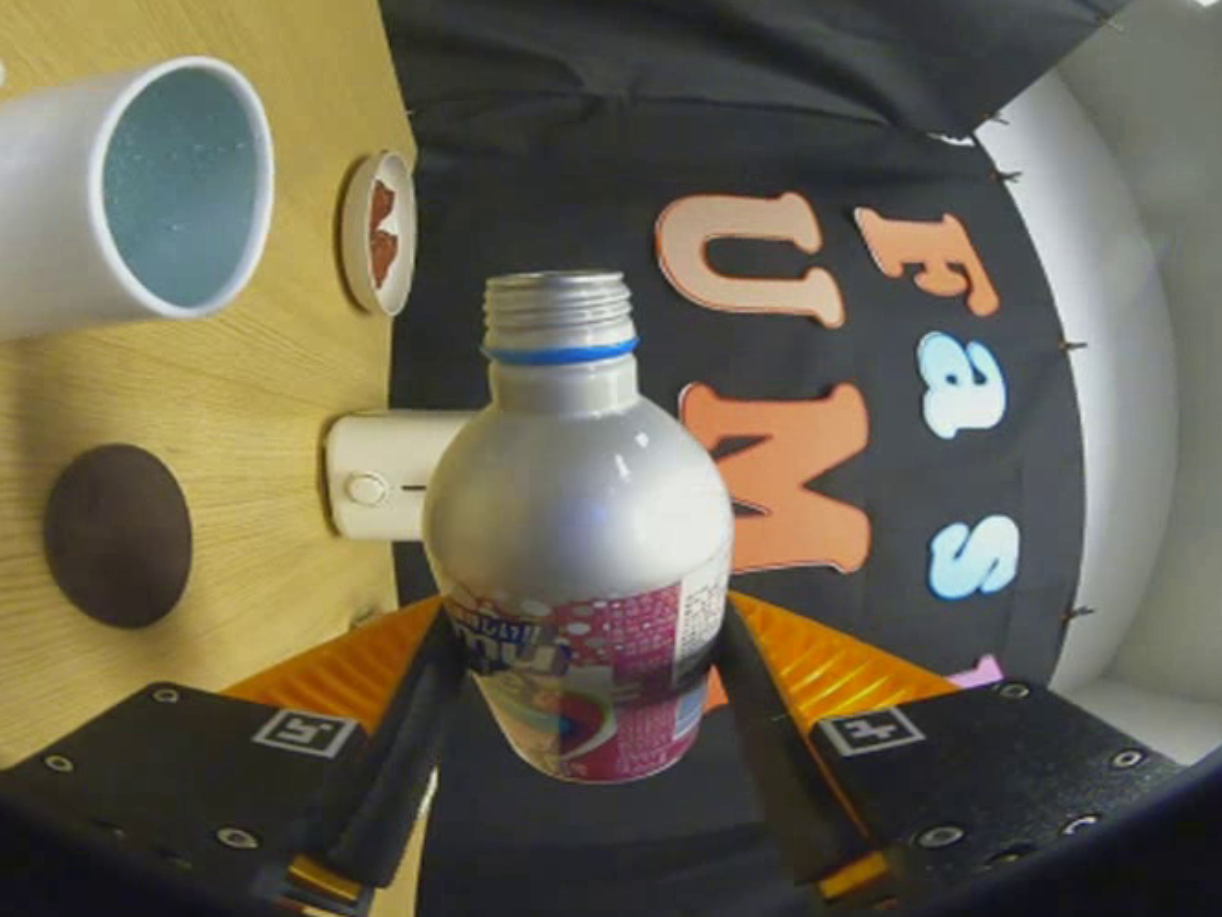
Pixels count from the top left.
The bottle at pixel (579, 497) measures 0.062 meters across.
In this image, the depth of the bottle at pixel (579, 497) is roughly 0.104 meters.
